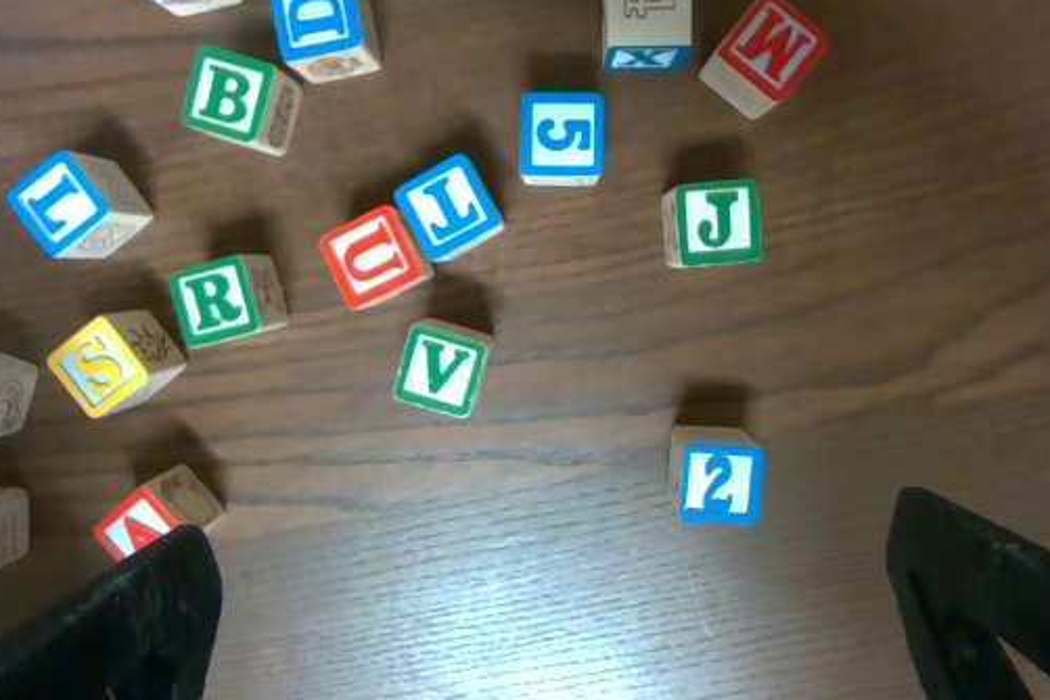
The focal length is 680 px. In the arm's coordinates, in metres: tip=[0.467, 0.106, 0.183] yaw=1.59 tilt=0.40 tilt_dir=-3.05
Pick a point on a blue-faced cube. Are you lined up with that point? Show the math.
Blue-faced cube: at (321, 7)
Going straight down, the gripper lands at: (547, 392)
Gap right in the picture ≈ -0.082 m
Gap up in the picture ≈ 0.144 m
Picture right, in the arm's axes = (cos(yaw), sin(yaw)) = (cos(1.59), sin(1.59)) = (-0.019, 1.000)
Picture up, in the arm's axes = (-sin(yaw), cos(yaw)) = (-1.000, -0.019)
Move = gap right * picture right + gap up * picture up = -0.082 * (-0.019, 1.000) + 0.144 * (-1.000, -0.019) = (-0.142, -0.085) m
Goal = tip + move = (0.467, 0.106) + (-0.142, -0.085) = (0.325, 0.021) m
Length of the move = sqrt((-0.142)^2 + (-0.085)^2) = 0.165 m
Lined up (within 0.02 m)? 0.165 >= 0.02, so no
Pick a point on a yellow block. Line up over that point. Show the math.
Yellow block: at (99, 368)
Going straight down, the gripper lands at: (547, 392)
Gap right in the picture ≈ -0.171 m
Gap up in the picture ≈ 0.011 m
Picture right, in the arm's axes = (cos(yaw), sin(yaw)) = (cos(1.59), sin(1.59)) = (-0.019, 1.000)
Picture up, in the arm's axes = (-sin(yaw), cos(yaw)) = (-1.000, -0.019)
Move = gap right * picture right + gap up * picture up = -0.171 * (-0.019, 1.000) + 0.011 * (-1.000, -0.019) = (-0.008, -0.171) m
Goal = tip + move = (0.467, 0.106) + (-0.008, -0.171) = (0.459, -0.065) m
Length of the move = sqrt((-0.008)^2 + (-0.171)^2) = 0.171 m
Lined up before the move (within 0.02 m)? 0.171 >= 0.02, so no
